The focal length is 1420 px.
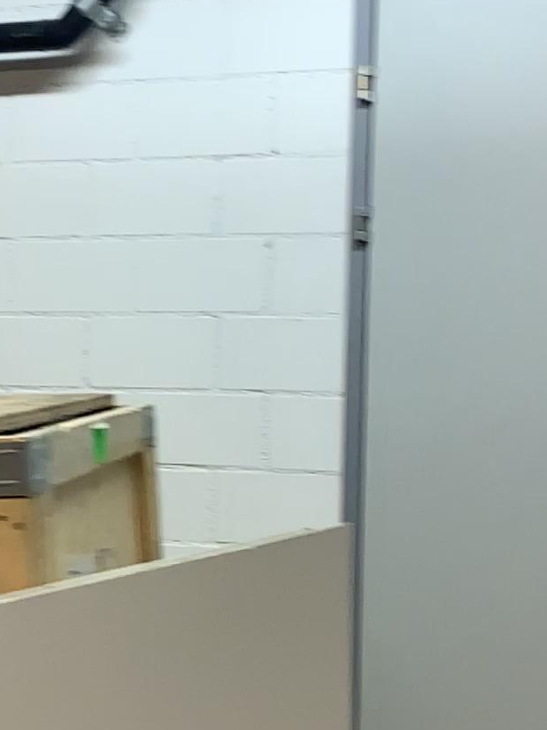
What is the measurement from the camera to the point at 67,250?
2769 millimetres

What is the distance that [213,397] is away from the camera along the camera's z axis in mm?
2715

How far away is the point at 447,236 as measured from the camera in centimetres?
261

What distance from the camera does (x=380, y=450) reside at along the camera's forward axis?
8.63ft

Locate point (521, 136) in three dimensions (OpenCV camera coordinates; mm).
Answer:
(433, -401, 2581)

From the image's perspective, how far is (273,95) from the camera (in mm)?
2687

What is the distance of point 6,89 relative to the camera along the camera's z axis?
279cm

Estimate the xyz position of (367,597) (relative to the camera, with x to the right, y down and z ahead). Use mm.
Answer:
(173, 430, 2634)

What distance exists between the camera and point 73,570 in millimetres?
1282

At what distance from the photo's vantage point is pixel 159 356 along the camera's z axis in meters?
2.73

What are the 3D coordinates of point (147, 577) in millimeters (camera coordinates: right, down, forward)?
(-109, 184, 1222)

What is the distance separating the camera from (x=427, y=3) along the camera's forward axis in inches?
103

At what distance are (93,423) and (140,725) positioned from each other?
308mm
